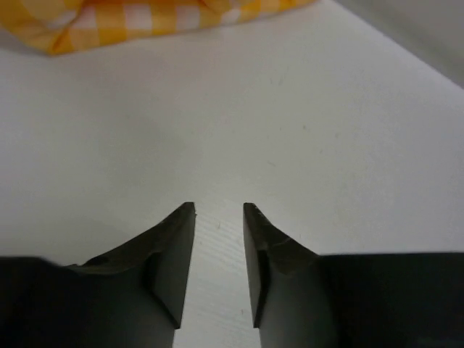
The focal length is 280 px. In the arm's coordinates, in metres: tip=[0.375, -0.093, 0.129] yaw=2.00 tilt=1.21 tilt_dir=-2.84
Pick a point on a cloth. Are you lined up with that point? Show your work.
Cloth: pixel (56, 27)
Going straight down, the gripper lands at: (184, 232)
Offset right in the image ≈ -0.121 m
Offset up in the image ≈ 0.165 m
Image right, in the arm's axes = (cos(yaw), sin(yaw)) = (cos(2.00), sin(2.00)) = (-0.416, 0.909)
Image up, in the arm's axes = (-sin(yaw), cos(yaw)) = (-0.909, -0.416)
Move = offset right × image right + offset up × image up = -0.121 × (-0.416, 0.909) + 0.165 × (-0.909, -0.416) = (-0.100, -0.179) m
New position = tip + move = (0.375, -0.093) + (-0.100, -0.179) = (0.275, -0.272) m
Length of the move = √((-0.100)² + (-0.179)²) = 0.205 m
Lined up (within 0.02 m)? 0.205 ≥ 0.02, so no
